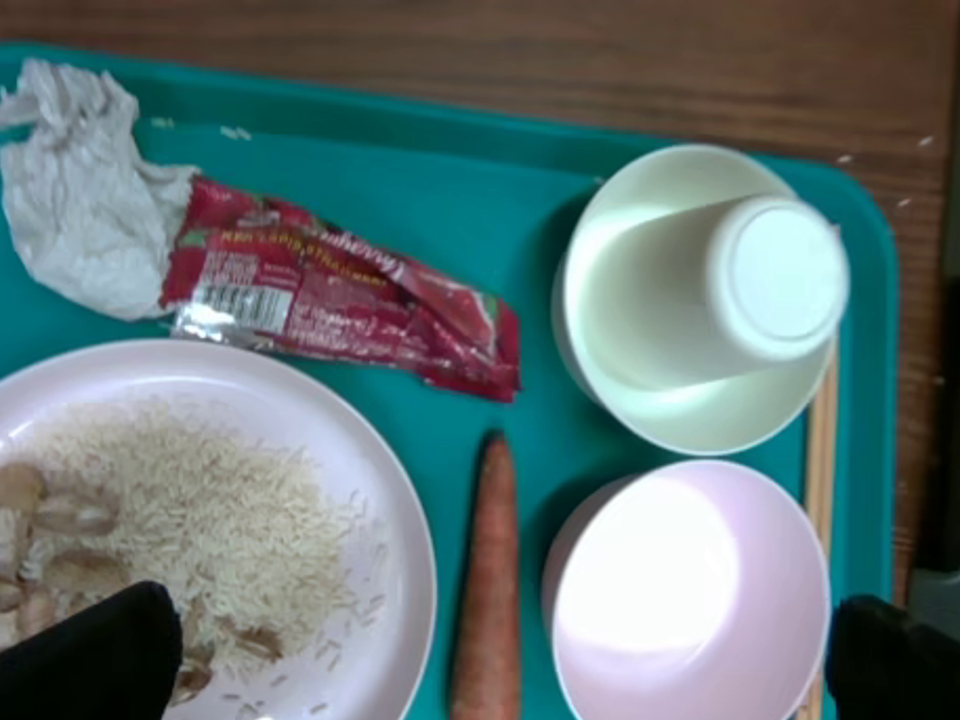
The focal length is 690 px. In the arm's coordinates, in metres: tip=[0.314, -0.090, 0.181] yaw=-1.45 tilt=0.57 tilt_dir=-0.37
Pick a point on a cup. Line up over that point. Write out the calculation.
Cup: pixel (721, 280)
Where the gripper would land: (372, 486)
Offset right in the picture ≈ 0.101 m
Offset up in the picture ≈ 0.071 m
Picture right, in the arm's axes = (cos(yaw), sin(yaw)) = (cos(-1.45), sin(-1.45)) = (0.121, -0.993)
Picture up, in the arm's axes = (-sin(yaw), cos(yaw)) = (0.993, 0.121)
Move = offset right · picture right + offset up · picture up = 0.101 · (0.121, -0.993) + 0.071 · (0.993, 0.121) = (0.083, -0.092) m
Target = tip + move = (0.314, -0.090) + (0.083, -0.092) = (0.397, -0.182) m
Distance to move = √(0.083² + (-0.092)²) = 0.124 m
Lined up already (within 0.02 m)? 0.124 ≥ 0.02, so no
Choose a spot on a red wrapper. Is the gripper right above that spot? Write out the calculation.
Red wrapper: pixel (282, 284)
Where the gripper would land: (372, 486)
Offset right in the picture ≈ -0.033 m
Offset up in the picture ≈ 0.073 m
Picture right, in the arm's axes = (cos(yaw), sin(yaw)) = (cos(-1.45), sin(-1.45)) = (0.121, -0.993)
Picture up, in the arm's axes = (-sin(yaw), cos(yaw)) = (0.993, 0.121)
Move = offset right · picture right + offset up · picture up = -0.033 · (0.121, -0.993) + 0.073 · (0.993, 0.121) = (0.068, 0.042) m
Target = tip + move = (0.314, -0.090) + (0.068, 0.042) = (0.382, -0.048) m
Distance to move = √(0.068² + 0.042²) = 0.080 m
Lined up (within 0.02 m)? 0.080 ≥ 0.02, so no
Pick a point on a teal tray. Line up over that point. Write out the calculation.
Teal tray: pixel (458, 185)
Where the gripper would land: (372, 486)
Offset right in the picture ≈ 0.034 m
Offset up in the picture ≈ 0.121 m
Picture right, in the arm's axes = (cos(yaw), sin(yaw)) = (cos(-1.45), sin(-1.45)) = (0.121, -0.993)
Picture up, in the arm's axes = (-sin(yaw), cos(yaw)) = (0.993, 0.121)
Move = offset right · picture right + offset up · picture up = 0.034 · (0.121, -0.993) + 0.121 · (0.993, 0.121) = (0.124, -0.019) m
Target = tip + move = (0.314, -0.090) + (0.124, -0.019) = (0.438, -0.109) m
Distance to move = √(0.124² + (-0.019)²) = 0.125 m
Lined up already (within 0.02 m)? 0.125 ≥ 0.02, so no
